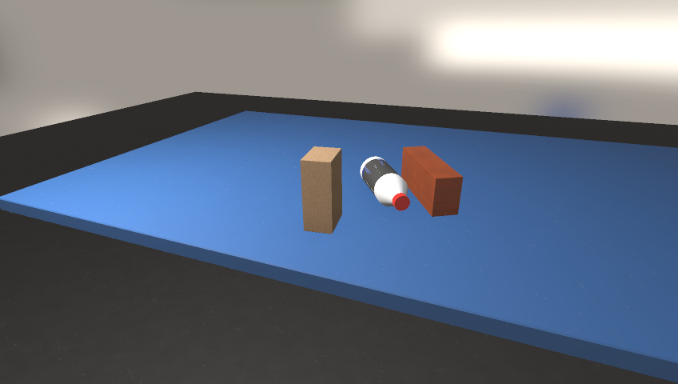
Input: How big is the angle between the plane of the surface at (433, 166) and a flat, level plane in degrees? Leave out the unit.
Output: 0
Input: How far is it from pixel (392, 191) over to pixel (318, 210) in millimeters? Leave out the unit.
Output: 152
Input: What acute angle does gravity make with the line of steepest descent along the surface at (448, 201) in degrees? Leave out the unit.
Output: 0
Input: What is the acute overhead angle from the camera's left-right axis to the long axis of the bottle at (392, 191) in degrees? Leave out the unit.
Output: 78
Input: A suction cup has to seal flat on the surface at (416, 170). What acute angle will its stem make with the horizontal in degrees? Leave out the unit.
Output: 0
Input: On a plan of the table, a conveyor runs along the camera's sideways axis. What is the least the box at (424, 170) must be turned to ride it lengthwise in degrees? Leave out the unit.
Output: 81
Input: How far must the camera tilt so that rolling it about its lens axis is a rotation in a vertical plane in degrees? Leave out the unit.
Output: 24
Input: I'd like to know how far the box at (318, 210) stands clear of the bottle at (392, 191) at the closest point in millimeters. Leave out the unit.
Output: 72
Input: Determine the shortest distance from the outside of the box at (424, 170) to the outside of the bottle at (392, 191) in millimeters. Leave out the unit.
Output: 30
